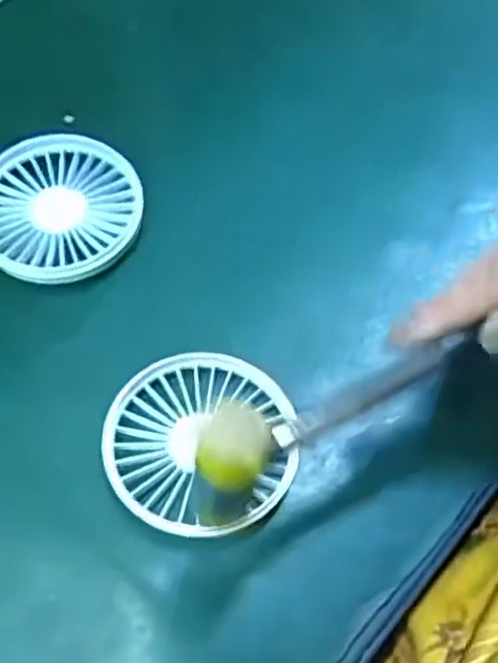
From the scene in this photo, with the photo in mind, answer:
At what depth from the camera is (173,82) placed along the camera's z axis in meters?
0.467

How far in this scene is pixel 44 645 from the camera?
0.924ft

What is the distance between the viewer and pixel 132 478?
312 mm

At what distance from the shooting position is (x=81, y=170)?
1.311ft

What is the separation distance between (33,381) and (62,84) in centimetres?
20.0

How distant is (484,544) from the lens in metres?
0.333

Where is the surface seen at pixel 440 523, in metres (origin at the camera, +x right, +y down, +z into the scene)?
(0.088, 0.090, 0.317)

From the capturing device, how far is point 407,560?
1.000 feet

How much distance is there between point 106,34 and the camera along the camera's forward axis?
1.479 feet

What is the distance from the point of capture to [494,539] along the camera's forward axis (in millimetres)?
333

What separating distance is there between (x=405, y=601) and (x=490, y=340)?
12.2cm

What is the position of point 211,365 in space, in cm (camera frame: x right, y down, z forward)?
(-1.9, 1.9, 34.2)

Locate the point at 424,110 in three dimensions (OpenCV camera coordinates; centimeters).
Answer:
(11.6, -14.3, 50.9)

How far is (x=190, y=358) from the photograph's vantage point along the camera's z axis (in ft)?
1.108
